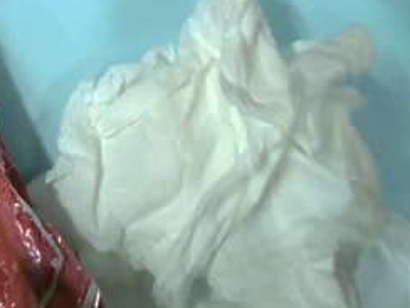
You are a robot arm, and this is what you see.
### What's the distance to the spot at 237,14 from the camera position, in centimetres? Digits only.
11.9

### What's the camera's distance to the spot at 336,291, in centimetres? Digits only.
12.0

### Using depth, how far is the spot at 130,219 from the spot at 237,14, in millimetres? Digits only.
51

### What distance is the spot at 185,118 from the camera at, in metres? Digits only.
0.119

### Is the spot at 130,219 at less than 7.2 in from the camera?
yes

